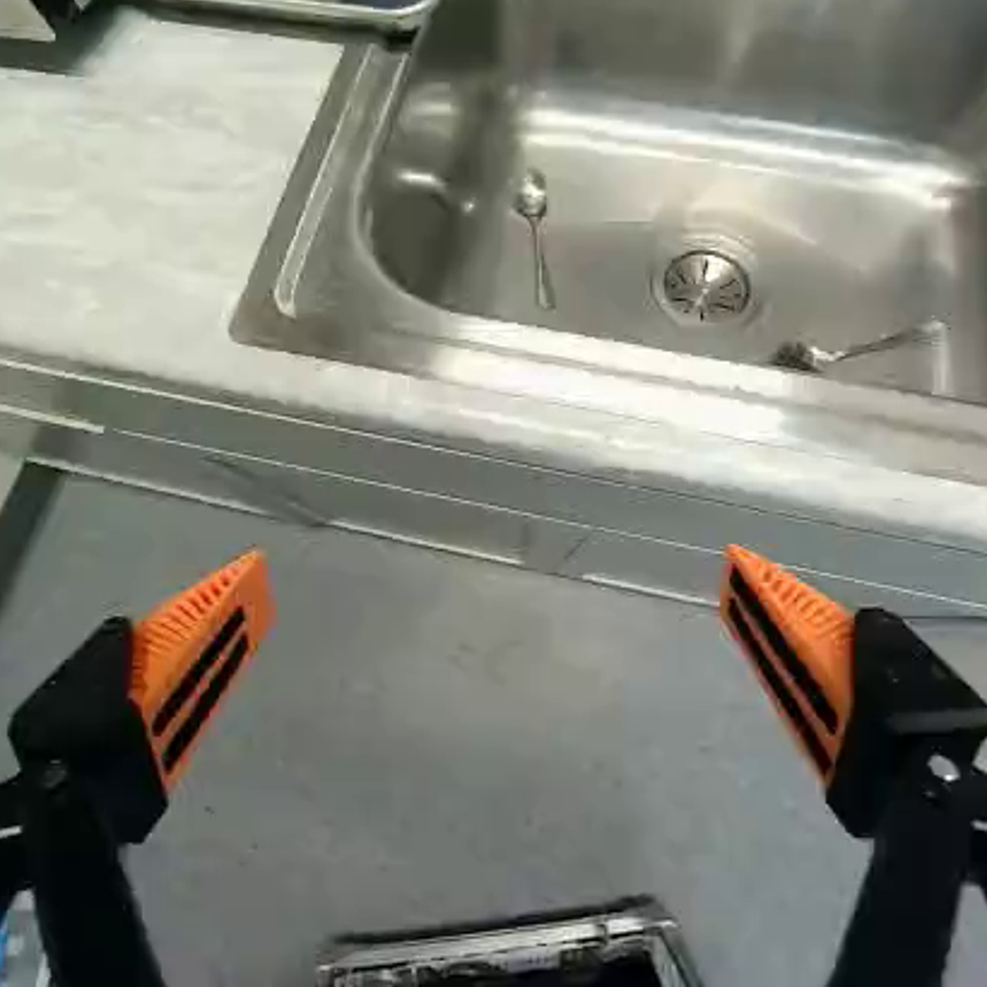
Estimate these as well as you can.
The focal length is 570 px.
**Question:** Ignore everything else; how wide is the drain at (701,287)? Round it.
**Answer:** 9 cm

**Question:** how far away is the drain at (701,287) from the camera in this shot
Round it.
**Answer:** 58 cm

